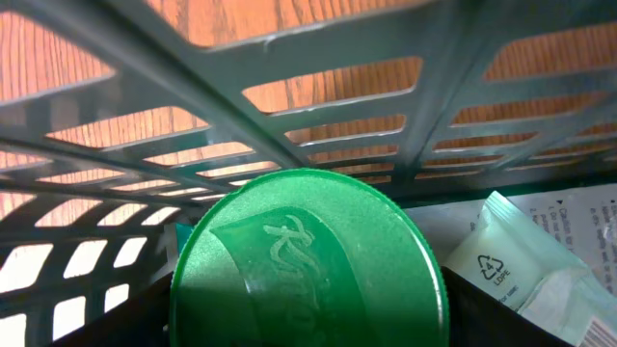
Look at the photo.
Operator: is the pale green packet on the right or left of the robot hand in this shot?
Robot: Right.
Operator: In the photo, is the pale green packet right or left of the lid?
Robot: Right.
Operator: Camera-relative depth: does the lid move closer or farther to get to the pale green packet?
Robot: Farther.
